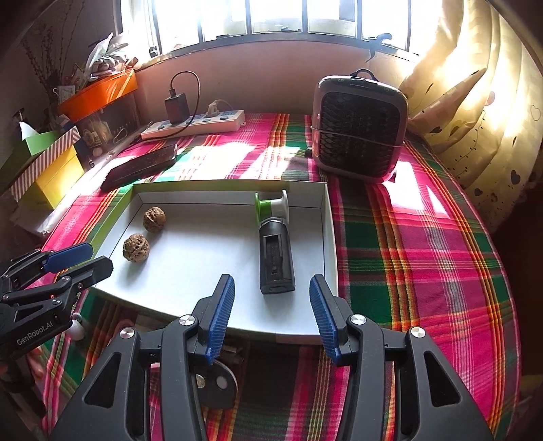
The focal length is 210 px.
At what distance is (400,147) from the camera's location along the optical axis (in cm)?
19.9

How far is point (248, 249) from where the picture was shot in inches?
7.62

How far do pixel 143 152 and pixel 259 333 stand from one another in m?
0.45

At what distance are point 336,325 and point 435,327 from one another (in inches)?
5.48

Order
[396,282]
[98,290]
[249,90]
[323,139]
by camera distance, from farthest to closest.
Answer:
[249,90]
[323,139]
[396,282]
[98,290]

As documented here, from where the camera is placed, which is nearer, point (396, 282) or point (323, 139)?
point (396, 282)

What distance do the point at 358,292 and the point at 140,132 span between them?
2.213 ft

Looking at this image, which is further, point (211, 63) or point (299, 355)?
point (211, 63)

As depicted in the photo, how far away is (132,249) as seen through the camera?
0.557 ft

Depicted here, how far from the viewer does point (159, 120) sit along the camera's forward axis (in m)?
0.54

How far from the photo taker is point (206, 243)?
7.87 inches

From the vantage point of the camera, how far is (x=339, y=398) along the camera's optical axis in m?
0.10

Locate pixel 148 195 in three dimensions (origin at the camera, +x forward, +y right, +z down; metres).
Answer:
(0.237, -0.158, -0.042)

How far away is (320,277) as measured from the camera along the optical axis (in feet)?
0.36

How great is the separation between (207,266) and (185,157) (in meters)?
0.23

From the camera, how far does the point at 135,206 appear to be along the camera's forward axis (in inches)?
9.20

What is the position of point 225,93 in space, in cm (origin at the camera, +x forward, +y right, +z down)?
(46.9, -12.1, -36.2)
